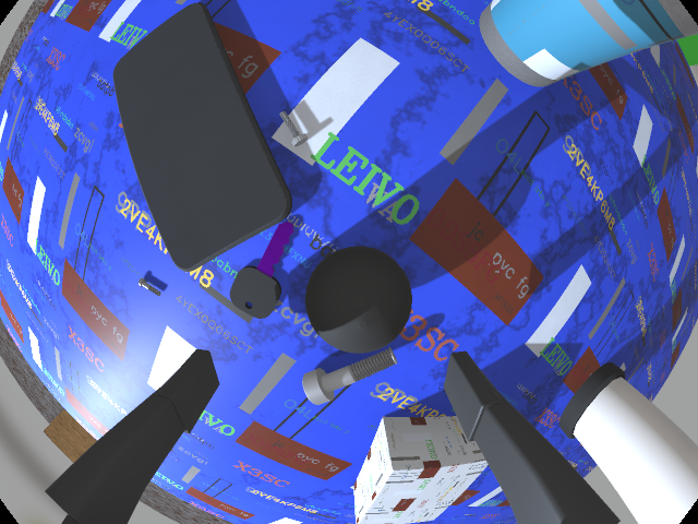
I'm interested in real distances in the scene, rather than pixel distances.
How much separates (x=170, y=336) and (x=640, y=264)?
38.0cm

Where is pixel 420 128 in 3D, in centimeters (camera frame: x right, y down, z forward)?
(3.3, -6.2, 10.8)

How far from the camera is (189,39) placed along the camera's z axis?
83 millimetres

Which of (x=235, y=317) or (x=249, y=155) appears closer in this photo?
(x=249, y=155)

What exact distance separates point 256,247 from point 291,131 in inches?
2.20

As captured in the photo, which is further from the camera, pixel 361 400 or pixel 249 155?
pixel 361 400

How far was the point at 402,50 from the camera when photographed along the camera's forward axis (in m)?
0.098

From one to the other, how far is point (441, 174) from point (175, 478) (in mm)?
384

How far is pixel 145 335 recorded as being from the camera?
13.1 centimetres

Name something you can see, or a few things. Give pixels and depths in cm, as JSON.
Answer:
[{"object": "ball", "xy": [358, 299], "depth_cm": 8.3}, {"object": "bolt", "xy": [344, 377], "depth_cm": 12.3}, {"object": "key", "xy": [262, 277], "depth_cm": 12.0}, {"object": "phone", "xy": [196, 141], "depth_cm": 9.8}, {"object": "box", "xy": [414, 469], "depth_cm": 10.8}]

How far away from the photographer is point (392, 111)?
0.106 meters

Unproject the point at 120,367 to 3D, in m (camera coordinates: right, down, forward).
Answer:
(-0.178, 0.082, 0.138)

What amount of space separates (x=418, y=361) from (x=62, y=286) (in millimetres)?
275

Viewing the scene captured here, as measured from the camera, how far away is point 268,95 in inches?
4.01

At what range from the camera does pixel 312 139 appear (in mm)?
108

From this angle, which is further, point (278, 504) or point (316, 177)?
point (278, 504)

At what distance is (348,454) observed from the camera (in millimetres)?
159

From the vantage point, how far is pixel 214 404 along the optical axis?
0.144 m
